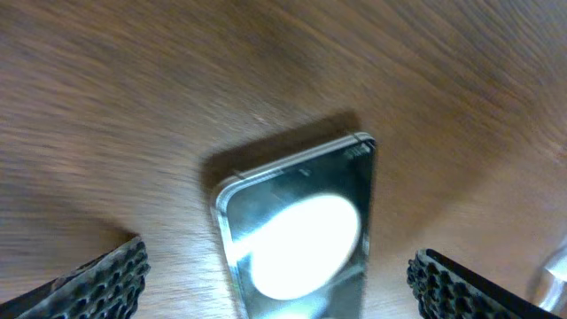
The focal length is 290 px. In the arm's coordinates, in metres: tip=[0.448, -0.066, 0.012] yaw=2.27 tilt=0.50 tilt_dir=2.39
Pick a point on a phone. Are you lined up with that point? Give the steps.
Phone: pixel (290, 206)
Going straight down, the gripper lands at: (255, 227)
Gap right in the image ≈ 0.014 m
Gap up in the image ≈ 0.005 m
Image right, in the arm's axes = (cos(yaw), sin(yaw)) = (cos(2.27), sin(2.27)) = (-0.644, 0.765)
Image up, in the arm's axes = (-sin(yaw), cos(yaw)) = (-0.765, -0.644)
Move = gap right · image right + gap up · image up = 0.014 · (-0.644, 0.765) + 0.005 · (-0.765, -0.644) = (-0.013, 0.007) m
Goal = tip + move = (0.448, -0.066) + (-0.013, 0.007) = (0.435, -0.059) m
Length of the move = √((-0.013)² + 0.007²) = 0.015 m
Lined up (within 0.02 m)? 0.015 < 0.02, so yes
